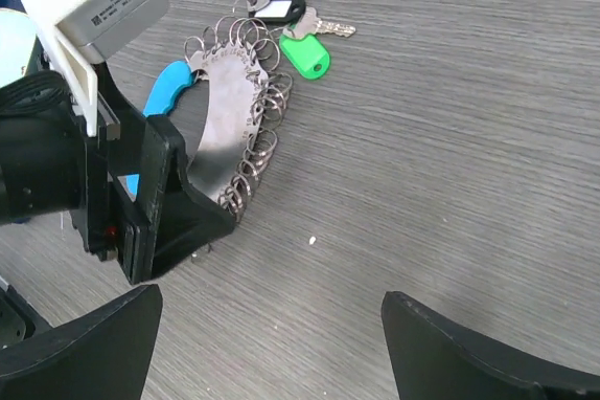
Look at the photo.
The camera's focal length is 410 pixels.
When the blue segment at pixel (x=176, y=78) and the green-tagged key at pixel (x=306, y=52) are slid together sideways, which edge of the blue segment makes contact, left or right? Right.
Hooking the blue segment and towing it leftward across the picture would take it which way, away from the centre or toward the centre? Away from the centre.
